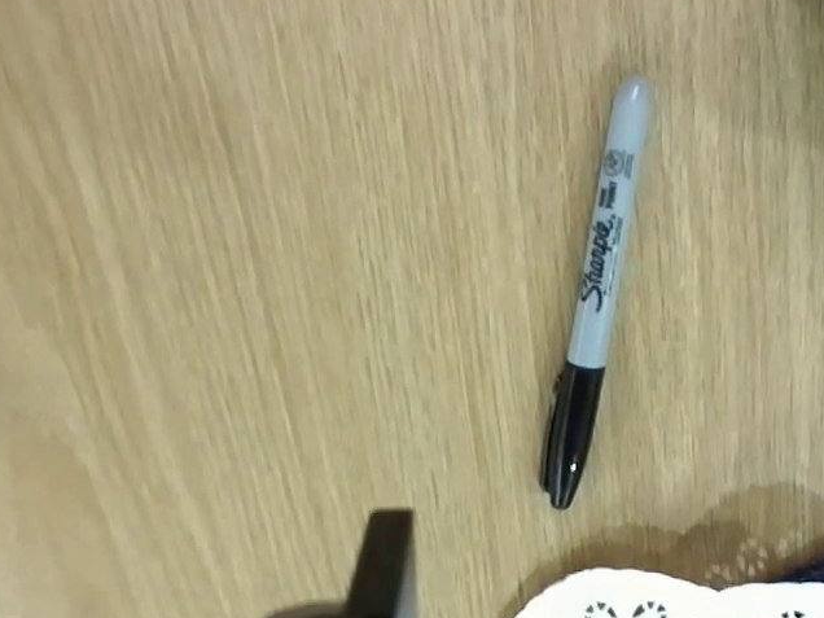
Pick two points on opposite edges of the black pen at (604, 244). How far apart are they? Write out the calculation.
Actual size ≈ 13.6 cm
Opposite edges: (556, 506), (635, 77)
Size in pixels = √((635 − 556)² + (506 − 77)²) = 436 px
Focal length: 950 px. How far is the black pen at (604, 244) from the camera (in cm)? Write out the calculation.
Distance = focal length × actual size ÷ size in pixels = 950 × 13.6 ÷ 436 = 29.6 cm
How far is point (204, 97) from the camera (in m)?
0.28
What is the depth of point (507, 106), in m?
0.28
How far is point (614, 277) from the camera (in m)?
0.29
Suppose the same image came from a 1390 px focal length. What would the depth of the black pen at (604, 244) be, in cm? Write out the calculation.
Distance = focal length × actual size ÷ size in pixels = 1390 × 13.6 ÷ 436 = 43.4 cm
